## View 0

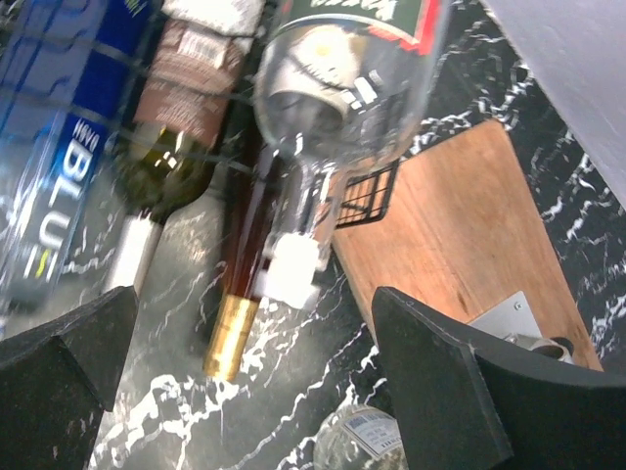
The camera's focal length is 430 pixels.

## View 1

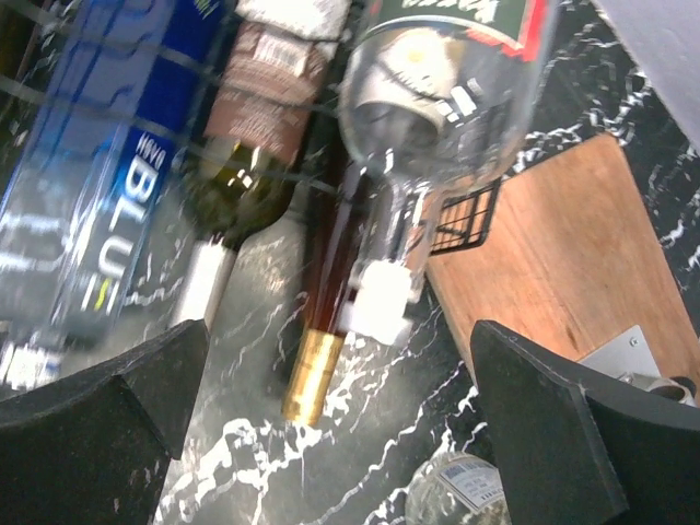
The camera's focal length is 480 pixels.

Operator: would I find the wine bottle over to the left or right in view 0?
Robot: Left
